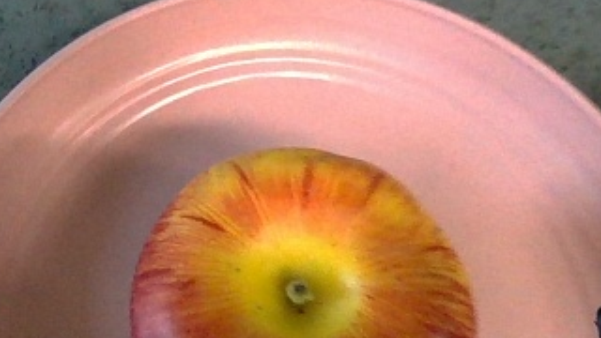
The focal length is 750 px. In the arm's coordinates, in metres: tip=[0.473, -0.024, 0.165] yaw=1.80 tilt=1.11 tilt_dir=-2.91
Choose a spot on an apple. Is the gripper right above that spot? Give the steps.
Apple: pixel (305, 329)
Where the gripper would land: (253, 333)
Gap right in the picture ≈ 0.009 m
Gap up in the picture ≈ 0.001 m
Picture right, in the arm's axes = (cos(yaw), sin(yaw)) = (cos(1.80), sin(1.80)) = (-0.227, 0.974)
Picture up, in the arm's axes = (-sin(yaw), cos(yaw)) = (-0.974, -0.227)
Move = gap right × picture right + gap up × picture up = 0.009 × (-0.227, 0.974) + 0.001 × (-0.974, -0.227) = (-0.003, 0.009) m
Target = tip + move = (0.473, -0.024) + (-0.003, 0.009) = (0.470, -0.015) m
Distance to move = √((-0.003)² + 0.009²) = 0.009 m
Lined up (within 0.02 m)? 0.009 < 0.02, so yes
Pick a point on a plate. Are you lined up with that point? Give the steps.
Plate: pixel (216, 72)
Where the gripper would land: (253, 333)
Gap right in the picture ≈ -0.005 m
Gap up in the picture ≈ 0.093 m
Picture right, in the arm's axes = (cos(yaw), sin(yaw)) = (cos(1.80), sin(1.80)) = (-0.227, 0.974)
Picture up, in the arm's axes = (-sin(yaw), cos(yaw)) = (-0.974, -0.227)
Move = gap right × picture right + gap up × picture up = -0.005 × (-0.227, 0.974) + 0.093 × (-0.974, -0.227) = (-0.089, -0.026) m
Target = tip + move = (0.473, -0.024) + (-0.089, -0.026) = (0.384, -0.050) m
Distance to move = √((-0.089)² + (-0.026)²) = 0.093 m
Lined up (within 0.02 m)? 0.093 ≥ 0.02, so no
